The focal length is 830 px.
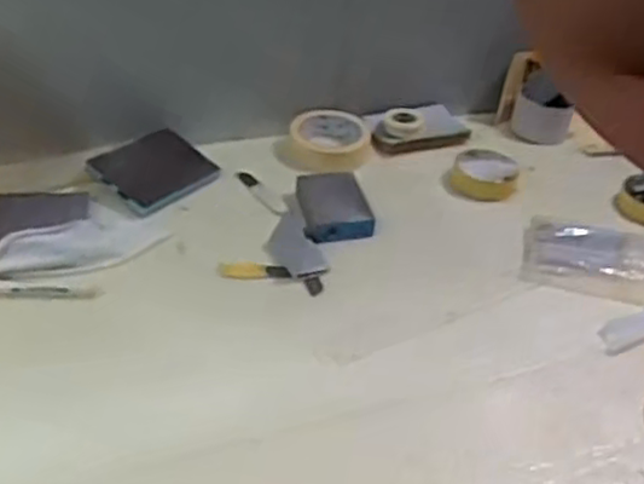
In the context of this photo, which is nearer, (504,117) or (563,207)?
(563,207)

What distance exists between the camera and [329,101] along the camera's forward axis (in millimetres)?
1271

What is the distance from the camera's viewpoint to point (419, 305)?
79.9 centimetres

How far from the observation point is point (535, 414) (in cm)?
72.7

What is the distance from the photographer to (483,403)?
734mm

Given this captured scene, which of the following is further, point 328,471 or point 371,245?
point 371,245

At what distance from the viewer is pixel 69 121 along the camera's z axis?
1.359m

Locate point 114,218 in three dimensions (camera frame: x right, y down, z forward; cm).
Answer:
(-21.7, -2.5, 88.1)

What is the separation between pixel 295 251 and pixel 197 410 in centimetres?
22.6

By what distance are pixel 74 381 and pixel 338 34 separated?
564 millimetres

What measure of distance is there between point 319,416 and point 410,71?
674 millimetres

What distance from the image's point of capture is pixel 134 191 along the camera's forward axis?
0.921 metres

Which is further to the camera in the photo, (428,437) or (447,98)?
(447,98)

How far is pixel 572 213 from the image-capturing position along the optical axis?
0.908 meters

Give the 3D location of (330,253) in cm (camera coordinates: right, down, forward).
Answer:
(0.9, 1.2, 85.1)

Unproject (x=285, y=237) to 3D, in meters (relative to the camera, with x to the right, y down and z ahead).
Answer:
(-0.038, -0.004, 0.874)

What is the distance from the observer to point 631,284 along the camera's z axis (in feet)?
2.711

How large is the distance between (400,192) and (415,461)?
1.113 ft

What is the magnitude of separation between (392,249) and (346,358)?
15.5 centimetres

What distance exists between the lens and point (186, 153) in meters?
0.950

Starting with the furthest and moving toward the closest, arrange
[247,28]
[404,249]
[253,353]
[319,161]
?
1. [247,28]
2. [319,161]
3. [404,249]
4. [253,353]

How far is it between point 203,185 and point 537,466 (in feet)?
1.538

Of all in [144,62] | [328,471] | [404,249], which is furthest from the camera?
[144,62]
